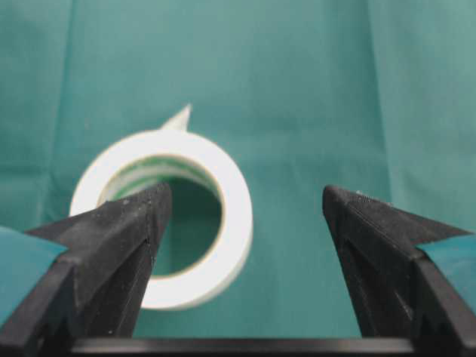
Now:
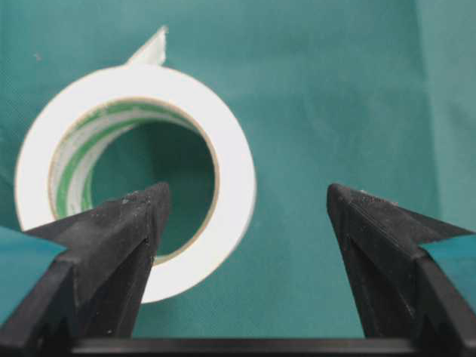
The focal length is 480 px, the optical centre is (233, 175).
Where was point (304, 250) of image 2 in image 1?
[289, 282]
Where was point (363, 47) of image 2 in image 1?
[337, 127]
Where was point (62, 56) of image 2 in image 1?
[107, 126]
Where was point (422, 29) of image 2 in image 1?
[382, 116]
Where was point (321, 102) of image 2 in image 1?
[305, 167]
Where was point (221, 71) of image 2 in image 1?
[229, 141]
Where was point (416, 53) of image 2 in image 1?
[378, 133]
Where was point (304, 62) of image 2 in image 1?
[292, 137]
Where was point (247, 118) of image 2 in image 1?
[248, 178]
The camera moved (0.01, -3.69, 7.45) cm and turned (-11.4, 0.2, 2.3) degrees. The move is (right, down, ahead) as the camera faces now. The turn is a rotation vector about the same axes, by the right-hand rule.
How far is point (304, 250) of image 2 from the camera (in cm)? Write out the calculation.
Match in image 1: (289, 282)
Lens distortion: small
Corrected for the turn = (289, 282) rotated by (11.4, -0.2, -2.3) degrees = (288, 183)
Disparity in y = 183 - 250 = -67 px
Pixels from centre = 183 - 175 = 8 px
Depth = (focal length * move down - pixels from centre * move ahead) / disparity = (480 * (-3.69) - 8 * 7.45) / (-67) = (-1771.2 - 59.6) / (-67) = -1830.8 / (-67) = 27.3 cm
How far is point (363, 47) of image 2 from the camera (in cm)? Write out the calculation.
Match in image 1: (337, 127)
Lens distortion: small
Corrected for the turn = (337, 127) rotated by (11.4, -0.2, -2.3) degrees = (336, 23)
Disparity in x = 336 - 363 = -27 px
Pixels from centre = 336 - 233 = 103 px
Depth = (focal length * move right - pixels from centre * move ahead) / disparity = (480 * 0.01 - 103 * 7.45) / (-27) = (4.8 - 767.35) / (-27) = -762.55 / (-27) = 28.2 cm
